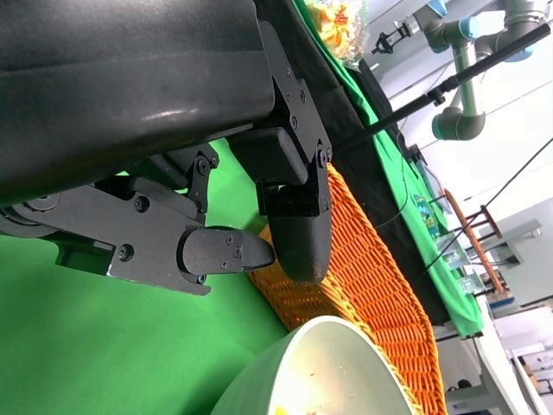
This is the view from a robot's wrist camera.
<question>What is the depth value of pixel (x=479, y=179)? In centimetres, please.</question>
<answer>about 166.6cm</answer>
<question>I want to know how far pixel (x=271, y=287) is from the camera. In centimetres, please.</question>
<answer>about 32.2cm</answer>
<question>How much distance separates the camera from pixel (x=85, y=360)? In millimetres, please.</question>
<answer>about 184mm</answer>
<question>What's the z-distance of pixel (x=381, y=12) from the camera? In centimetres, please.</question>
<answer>about 144.7cm</answer>
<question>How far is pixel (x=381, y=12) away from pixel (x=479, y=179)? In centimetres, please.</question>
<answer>about 92.3cm</answer>
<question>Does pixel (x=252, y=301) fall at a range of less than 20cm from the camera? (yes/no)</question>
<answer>no</answer>
